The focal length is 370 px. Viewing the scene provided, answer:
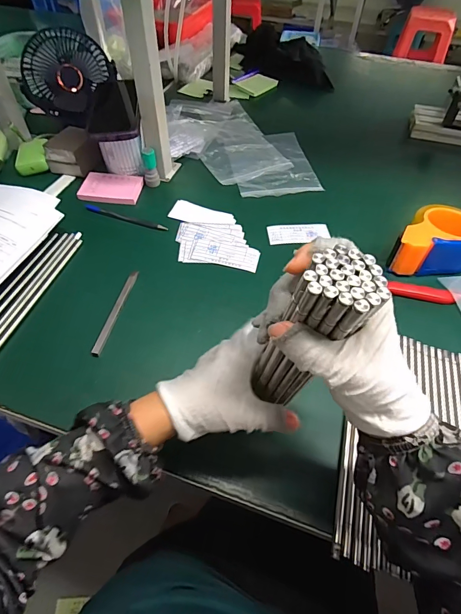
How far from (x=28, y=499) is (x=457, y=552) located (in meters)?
0.286

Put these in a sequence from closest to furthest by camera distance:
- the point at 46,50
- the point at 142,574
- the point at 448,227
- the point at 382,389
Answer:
the point at 382,389 < the point at 142,574 < the point at 448,227 < the point at 46,50

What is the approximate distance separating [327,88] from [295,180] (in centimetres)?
40.0

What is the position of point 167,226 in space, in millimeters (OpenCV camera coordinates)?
(-98, -129, 570)

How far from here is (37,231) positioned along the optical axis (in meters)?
0.510

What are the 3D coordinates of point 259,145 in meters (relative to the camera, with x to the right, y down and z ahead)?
(0.059, -0.327, 0.717)

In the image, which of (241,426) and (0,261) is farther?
(0,261)

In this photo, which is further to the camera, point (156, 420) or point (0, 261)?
point (0, 261)

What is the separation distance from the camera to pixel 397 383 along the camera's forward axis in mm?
230

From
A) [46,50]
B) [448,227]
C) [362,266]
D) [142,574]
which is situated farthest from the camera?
[46,50]

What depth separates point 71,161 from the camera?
24.13 inches

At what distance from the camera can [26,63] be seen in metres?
0.598

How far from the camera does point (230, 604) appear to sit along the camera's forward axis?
1.281 feet

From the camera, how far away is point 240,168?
0.669 meters

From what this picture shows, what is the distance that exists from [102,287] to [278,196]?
327 millimetres

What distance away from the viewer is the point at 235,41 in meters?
1.001

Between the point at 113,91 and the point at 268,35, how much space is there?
49.5 cm

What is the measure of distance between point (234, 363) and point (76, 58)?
64.2 centimetres

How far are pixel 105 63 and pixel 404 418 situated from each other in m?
0.729

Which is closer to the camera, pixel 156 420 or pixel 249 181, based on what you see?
pixel 156 420

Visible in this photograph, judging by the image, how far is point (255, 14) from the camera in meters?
2.269

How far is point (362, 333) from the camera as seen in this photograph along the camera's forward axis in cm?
21.6

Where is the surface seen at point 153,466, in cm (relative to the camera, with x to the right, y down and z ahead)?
(-6.5, 13.4, 32.1)
